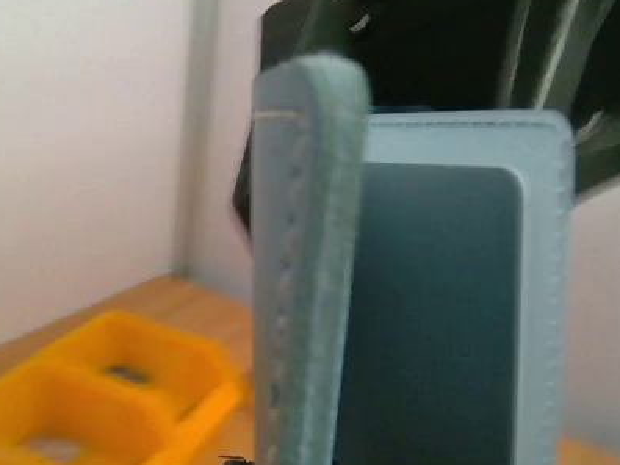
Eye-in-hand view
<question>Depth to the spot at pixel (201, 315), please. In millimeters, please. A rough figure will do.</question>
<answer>863</answer>
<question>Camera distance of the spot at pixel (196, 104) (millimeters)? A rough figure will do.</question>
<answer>899</answer>
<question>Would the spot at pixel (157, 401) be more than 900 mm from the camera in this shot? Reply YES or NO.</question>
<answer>NO</answer>
